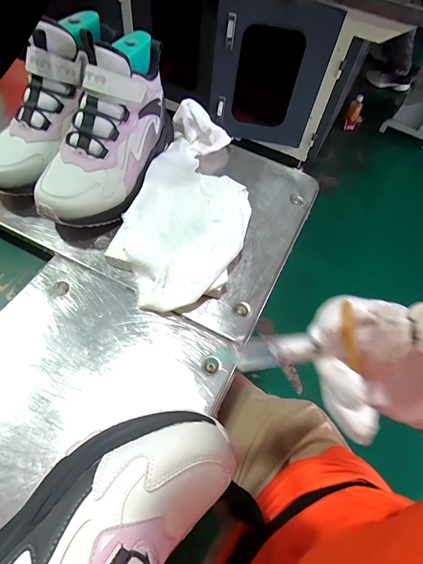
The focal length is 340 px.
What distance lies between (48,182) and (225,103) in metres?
1.268

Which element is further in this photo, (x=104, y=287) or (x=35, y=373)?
(x=104, y=287)

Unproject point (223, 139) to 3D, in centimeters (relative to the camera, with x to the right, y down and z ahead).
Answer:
(1.7, -20.4, 48.7)

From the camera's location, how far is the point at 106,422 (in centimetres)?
30.6

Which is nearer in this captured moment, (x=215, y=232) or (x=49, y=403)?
(x=49, y=403)

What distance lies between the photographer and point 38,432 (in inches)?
11.53

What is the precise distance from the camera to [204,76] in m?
1.418

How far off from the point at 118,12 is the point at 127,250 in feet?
5.315

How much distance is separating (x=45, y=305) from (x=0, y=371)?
7.4cm

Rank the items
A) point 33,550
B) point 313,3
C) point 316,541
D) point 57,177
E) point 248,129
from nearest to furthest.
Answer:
point 33,550
point 316,541
point 57,177
point 313,3
point 248,129

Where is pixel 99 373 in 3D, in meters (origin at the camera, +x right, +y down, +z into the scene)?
(-0.106, 0.087, 0.324)

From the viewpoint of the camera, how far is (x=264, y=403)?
0.482m

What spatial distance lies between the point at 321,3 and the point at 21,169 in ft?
4.102

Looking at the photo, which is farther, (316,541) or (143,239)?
(143,239)

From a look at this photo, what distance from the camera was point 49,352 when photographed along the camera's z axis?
0.327 meters

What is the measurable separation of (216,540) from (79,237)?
400 millimetres

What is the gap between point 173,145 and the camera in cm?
48.3

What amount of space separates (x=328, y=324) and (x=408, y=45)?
2355 mm

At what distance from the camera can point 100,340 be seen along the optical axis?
13.39 inches

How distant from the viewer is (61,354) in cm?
32.7

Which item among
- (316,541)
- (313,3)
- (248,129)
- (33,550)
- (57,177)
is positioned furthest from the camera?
(248,129)

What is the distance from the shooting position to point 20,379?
314mm

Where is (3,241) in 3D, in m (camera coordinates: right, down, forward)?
(-0.264, -0.052, 0.434)
